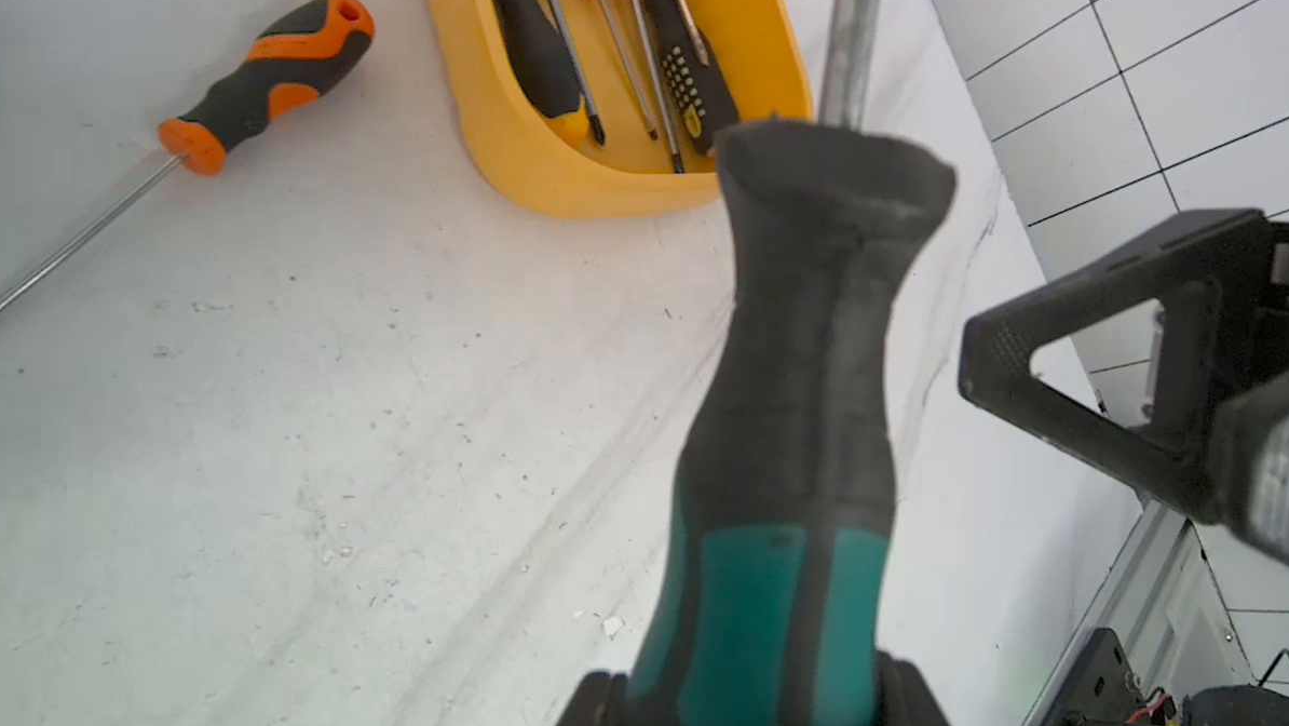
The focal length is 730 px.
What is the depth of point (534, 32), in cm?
30.7
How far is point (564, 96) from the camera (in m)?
0.30
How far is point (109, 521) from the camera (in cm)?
20.2
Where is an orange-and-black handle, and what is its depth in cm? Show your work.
Pixel: (304, 51)
Edges: (183, 158), (362, 4)
Size in pixels = √((362 − 183)² + (158 − 4)²) = 236 px
True size ≈ 7.9 cm
Distance = focal length × true size ÷ size in pixels = 730 × 7.9 ÷ 236 = 24.4 cm
